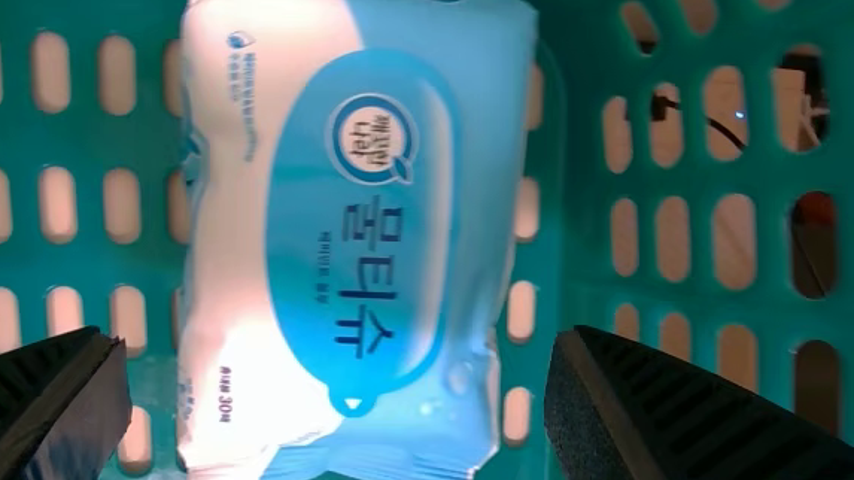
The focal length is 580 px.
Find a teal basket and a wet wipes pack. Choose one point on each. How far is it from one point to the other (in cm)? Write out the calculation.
Teal basket: pixel (620, 249), depth ≈ 17.4 cm
Wet wipes pack: pixel (355, 84), depth ≈ 13.3 cm
Offset in the image plane ≈ 8.5 cm
Depth offset = 17.4 − 13.3 = 4.1 cm
Distance = √(offset in the image plane² + depth offset²) = √(8.5² + 4.1²) = 9.4 cm
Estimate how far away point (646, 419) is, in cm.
8.6
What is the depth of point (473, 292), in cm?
14.6
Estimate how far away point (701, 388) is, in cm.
9.1
